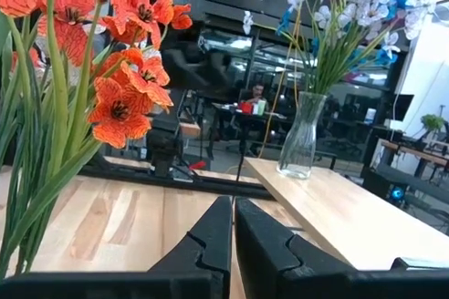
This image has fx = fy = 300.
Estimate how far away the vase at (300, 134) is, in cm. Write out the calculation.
True span: about 4.6 cm
Opposite edges: (289, 132), (316, 138)
Span in the image = sqrt((316 - 289)^2 + (138 - 132)^2) = 28 px
Depth = focal length * true span / span in the image = 300 * 4.6 / 28 = 49.3 cm
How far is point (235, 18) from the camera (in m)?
3.95
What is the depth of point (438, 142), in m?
3.13
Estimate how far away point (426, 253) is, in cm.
31.7
